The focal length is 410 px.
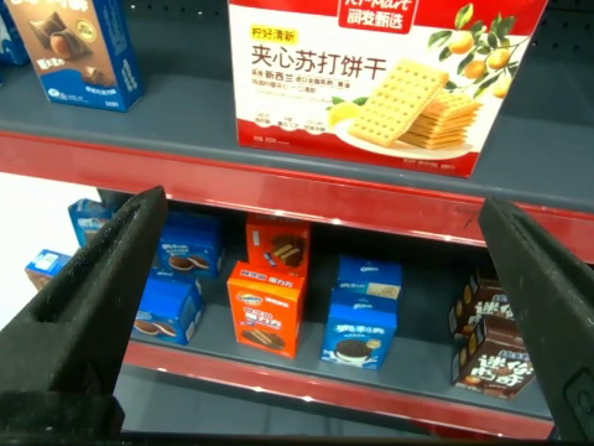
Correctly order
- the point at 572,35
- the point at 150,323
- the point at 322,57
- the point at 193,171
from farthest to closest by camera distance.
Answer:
the point at 150,323 > the point at 572,35 > the point at 193,171 > the point at 322,57

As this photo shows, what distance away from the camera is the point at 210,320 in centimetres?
66.2

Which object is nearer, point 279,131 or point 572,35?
point 279,131

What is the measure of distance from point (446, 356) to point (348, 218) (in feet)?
1.40

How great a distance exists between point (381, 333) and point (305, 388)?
0.17 metres

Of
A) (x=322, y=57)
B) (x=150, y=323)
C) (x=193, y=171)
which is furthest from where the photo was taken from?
(x=150, y=323)

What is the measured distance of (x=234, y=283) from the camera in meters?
0.53

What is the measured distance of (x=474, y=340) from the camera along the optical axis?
22.43 inches

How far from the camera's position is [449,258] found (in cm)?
79.4

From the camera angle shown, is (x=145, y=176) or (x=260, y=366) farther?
(x=260, y=366)

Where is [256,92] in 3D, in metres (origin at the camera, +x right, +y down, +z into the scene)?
(-0.031, -0.101, 0.314)

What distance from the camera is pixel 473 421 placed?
613 millimetres

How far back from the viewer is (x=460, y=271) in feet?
2.52

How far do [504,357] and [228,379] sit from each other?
407mm

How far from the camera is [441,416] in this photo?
62.1cm

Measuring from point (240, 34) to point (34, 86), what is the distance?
0.869 feet

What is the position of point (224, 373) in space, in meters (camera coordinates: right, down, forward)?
(-0.115, 0.238, 0.635)

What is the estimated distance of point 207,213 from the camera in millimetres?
735

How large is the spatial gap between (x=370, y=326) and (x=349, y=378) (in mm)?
115

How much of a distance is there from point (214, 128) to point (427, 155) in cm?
18.8

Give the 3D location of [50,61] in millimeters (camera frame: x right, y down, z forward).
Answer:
(-222, -145, 359)

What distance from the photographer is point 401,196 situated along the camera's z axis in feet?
1.08

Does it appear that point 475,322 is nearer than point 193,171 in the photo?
No
